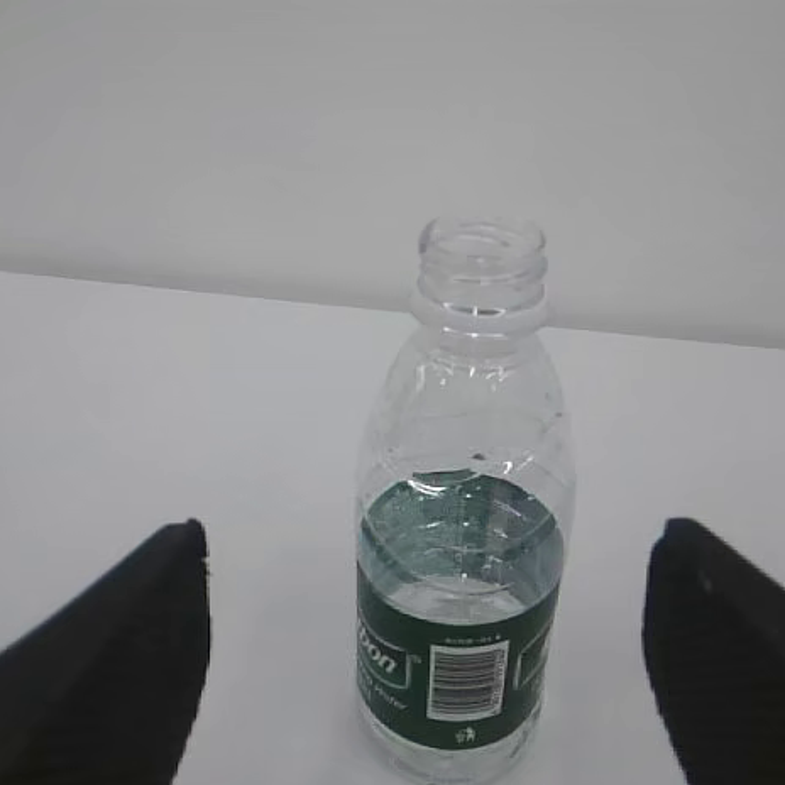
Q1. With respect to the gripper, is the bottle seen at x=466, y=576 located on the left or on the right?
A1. Right

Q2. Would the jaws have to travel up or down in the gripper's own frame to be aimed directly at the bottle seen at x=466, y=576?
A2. Down

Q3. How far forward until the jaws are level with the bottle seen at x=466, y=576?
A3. 7.0 cm

